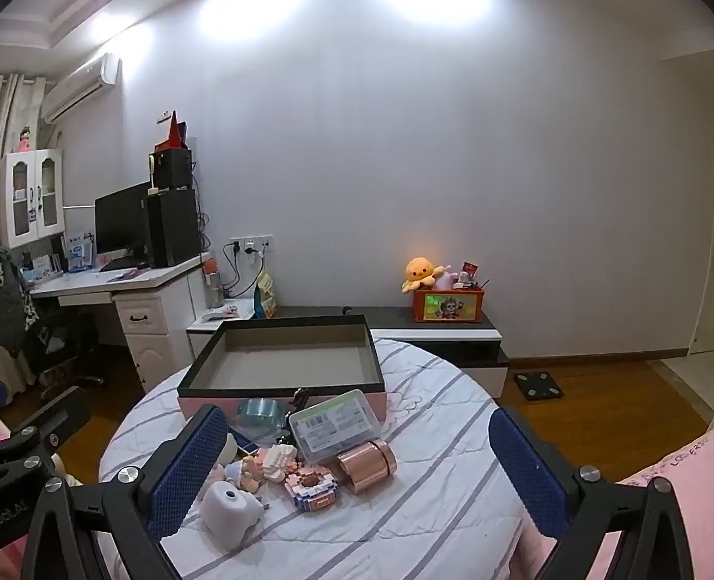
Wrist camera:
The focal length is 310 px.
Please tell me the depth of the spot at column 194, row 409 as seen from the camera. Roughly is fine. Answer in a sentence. The depth is 0.4 metres.
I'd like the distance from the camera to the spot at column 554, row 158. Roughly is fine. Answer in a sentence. I'd estimate 1.4 metres.
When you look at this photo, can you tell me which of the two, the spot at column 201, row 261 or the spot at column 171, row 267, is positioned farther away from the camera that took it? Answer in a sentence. The spot at column 201, row 261 is the more distant one.
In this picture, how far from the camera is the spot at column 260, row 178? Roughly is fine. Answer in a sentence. It's about 1.5 metres away.
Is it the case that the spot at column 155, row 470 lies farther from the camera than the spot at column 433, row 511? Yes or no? No
